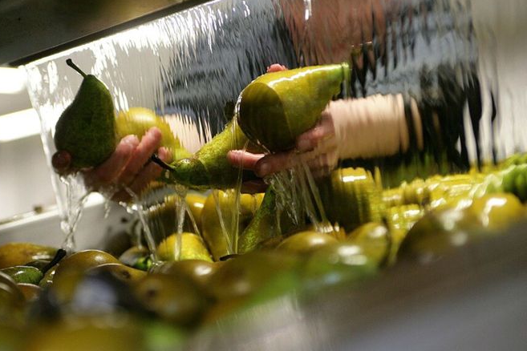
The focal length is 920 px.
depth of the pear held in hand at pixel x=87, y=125 32.1 in.
